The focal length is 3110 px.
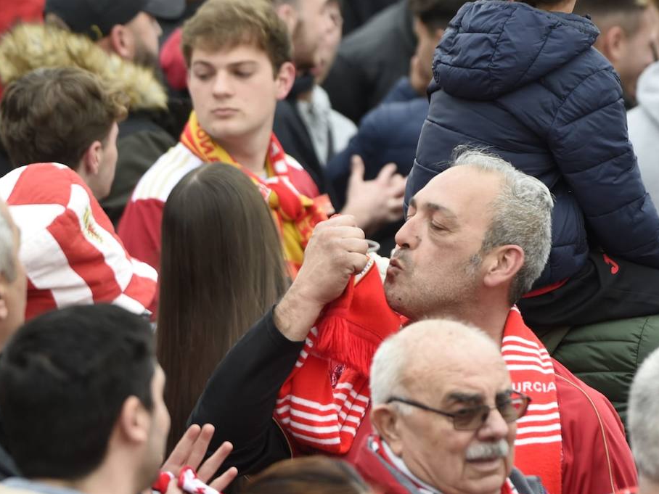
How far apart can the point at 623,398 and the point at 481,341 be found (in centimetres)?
200

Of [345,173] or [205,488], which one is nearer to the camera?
[205,488]

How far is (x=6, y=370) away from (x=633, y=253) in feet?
10.9

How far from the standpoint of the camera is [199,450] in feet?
26.4

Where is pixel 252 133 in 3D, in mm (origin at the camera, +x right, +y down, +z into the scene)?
(-305, -450, 12290)

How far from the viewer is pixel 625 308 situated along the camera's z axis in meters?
9.17

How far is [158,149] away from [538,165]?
414cm

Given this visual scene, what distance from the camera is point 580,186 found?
8.98m

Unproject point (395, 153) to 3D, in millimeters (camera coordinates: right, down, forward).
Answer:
(283, -399, 13239)

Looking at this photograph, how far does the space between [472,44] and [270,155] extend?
376 cm

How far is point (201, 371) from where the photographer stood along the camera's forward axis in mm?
8973

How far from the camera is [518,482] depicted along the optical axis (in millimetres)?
7764

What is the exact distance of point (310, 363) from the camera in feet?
27.7

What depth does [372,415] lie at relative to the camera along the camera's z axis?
7.34m

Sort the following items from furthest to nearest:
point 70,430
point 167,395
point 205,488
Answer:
1. point 167,395
2. point 205,488
3. point 70,430

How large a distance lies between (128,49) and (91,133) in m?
2.83

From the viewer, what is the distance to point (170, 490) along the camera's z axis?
7.73m

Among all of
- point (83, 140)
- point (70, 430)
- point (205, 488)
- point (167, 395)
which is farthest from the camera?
point (83, 140)

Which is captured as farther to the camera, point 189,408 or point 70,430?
point 189,408

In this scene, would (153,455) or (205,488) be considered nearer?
(153,455)

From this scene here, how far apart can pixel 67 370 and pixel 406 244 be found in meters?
2.65

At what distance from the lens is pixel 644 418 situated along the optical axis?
22.6 ft

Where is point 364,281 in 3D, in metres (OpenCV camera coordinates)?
(0.10, 0.09, 8.56)
